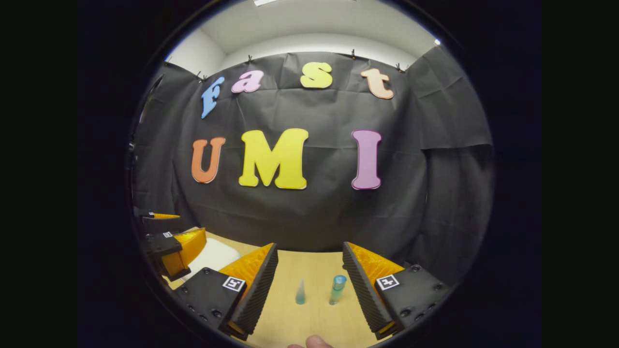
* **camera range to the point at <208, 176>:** 84.3cm
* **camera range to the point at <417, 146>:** 75.8cm
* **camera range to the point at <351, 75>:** 70.6cm
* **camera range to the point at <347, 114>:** 72.0cm
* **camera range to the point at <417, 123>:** 75.2cm
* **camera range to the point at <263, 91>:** 77.1cm
